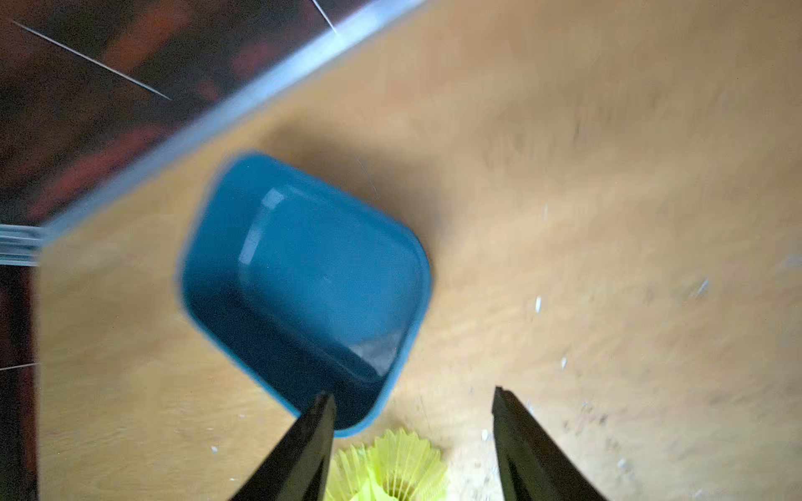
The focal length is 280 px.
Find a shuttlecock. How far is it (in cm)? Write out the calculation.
Location: (407, 466)
Edge pixels: (369, 465), (445, 465)
Size in pixels = 445 − 369 = 76 px
Physical size ≈ 6.8 cm
Distance from the camera = focal length × physical size ÷ size in pixels = 280 × 6.8 ÷ 76 = 25.1 cm
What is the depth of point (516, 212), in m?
0.24
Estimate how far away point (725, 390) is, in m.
0.19
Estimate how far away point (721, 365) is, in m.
0.19
